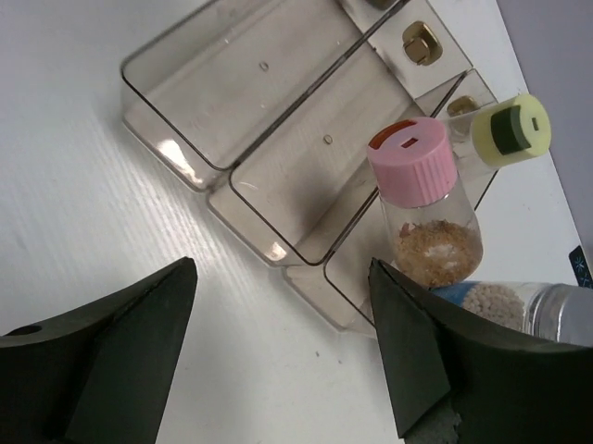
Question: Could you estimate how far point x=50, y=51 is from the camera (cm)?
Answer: 22.6 cm

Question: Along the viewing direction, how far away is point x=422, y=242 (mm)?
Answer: 236 mm

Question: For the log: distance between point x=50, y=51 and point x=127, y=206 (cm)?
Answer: 10.8 cm

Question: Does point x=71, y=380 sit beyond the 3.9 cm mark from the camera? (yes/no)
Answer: yes

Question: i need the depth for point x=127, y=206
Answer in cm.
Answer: 23.6 cm

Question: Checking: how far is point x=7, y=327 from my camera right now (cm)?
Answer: 20.1 cm

